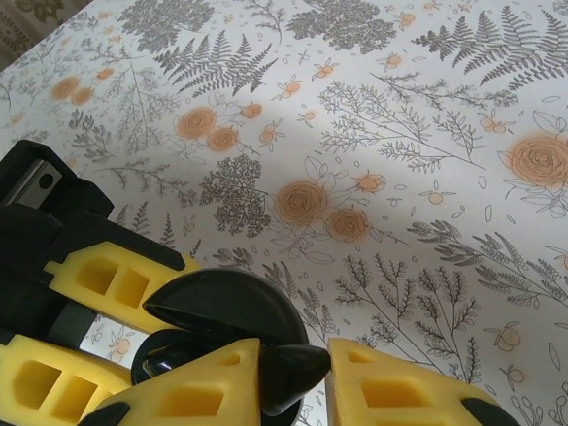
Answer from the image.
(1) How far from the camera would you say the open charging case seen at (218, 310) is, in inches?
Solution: 3.9 inches
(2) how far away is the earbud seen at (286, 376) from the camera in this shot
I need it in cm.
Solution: 8.3 centimetres
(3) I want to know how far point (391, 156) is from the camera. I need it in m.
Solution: 0.291 metres
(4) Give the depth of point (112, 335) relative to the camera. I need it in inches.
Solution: 10.9 inches
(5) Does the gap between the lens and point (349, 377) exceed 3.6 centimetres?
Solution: yes
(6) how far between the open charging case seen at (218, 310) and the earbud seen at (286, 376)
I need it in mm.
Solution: 25 millimetres
